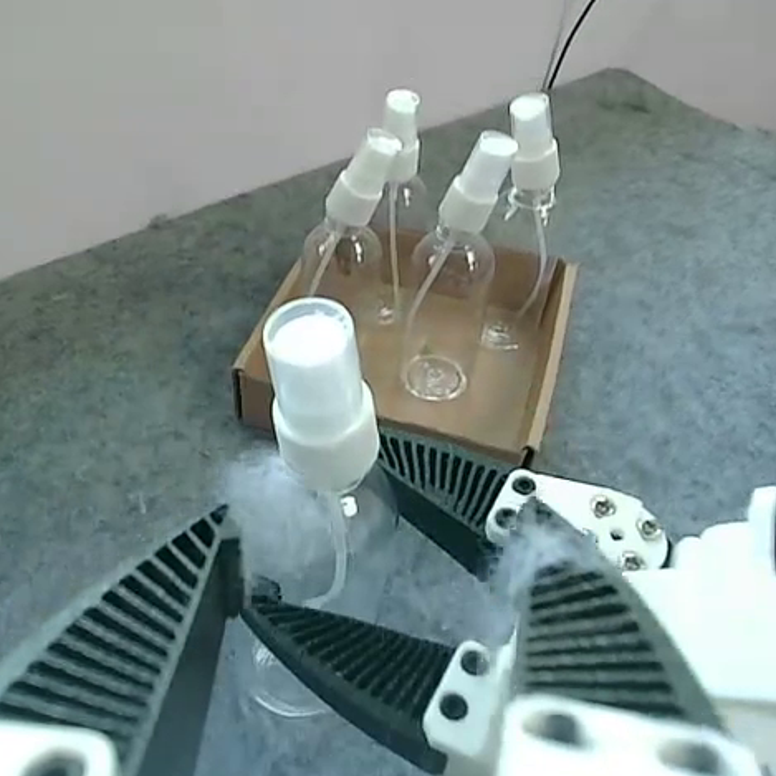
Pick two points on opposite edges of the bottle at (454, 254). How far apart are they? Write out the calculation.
True size ~ 14.1 cm
Edge pixels: (428, 400), (473, 149)
Size in pixels = sqrt((473 - 428)**2 + (400 - 149)**2) = 255 px
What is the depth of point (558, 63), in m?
0.666
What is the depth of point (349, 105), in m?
0.581
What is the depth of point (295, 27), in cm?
51.5
